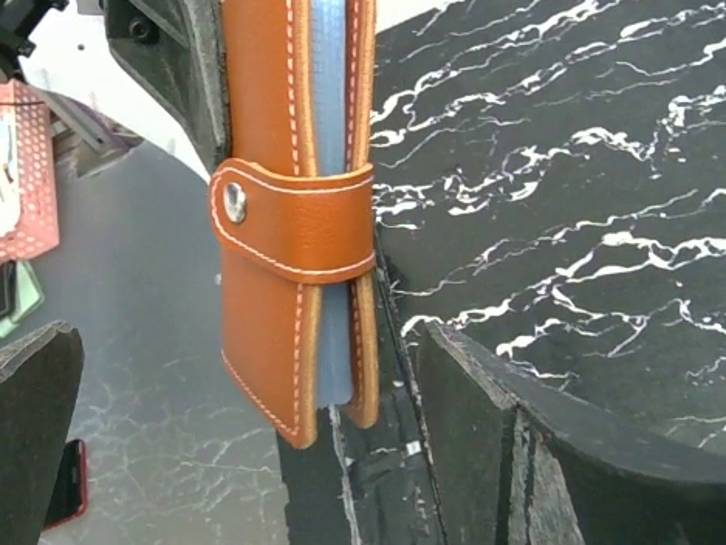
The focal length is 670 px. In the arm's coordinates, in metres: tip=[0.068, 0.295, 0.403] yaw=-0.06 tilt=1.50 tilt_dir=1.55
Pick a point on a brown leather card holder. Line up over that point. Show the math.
Brown leather card holder: pixel (291, 214)
Going straight down, the gripper lands at: (262, 351)
Error right in the image: about 0.019 m
Error up in the image: about 0.014 m
Image right, in the arm's axes = (cos(yaw), sin(yaw)) = (cos(-0.06), sin(-0.06)) = (0.998, -0.060)
Image up, in the arm's axes = (-sin(yaw), cos(yaw)) = (0.060, 0.998)
Move = error right * image right + error up * image up = 0.019 * (0.998, -0.060) + 0.014 * (0.060, 0.998) = (0.020, 0.013) m
Target = tip + move = (0.068, 0.295) + (0.020, 0.013) = (0.088, 0.308) m
Length of the move = sqrt(0.020^2 + 0.013^2) = 0.024 m
Already lined up (within 0.02 m)? 0.024 >= 0.02, so no
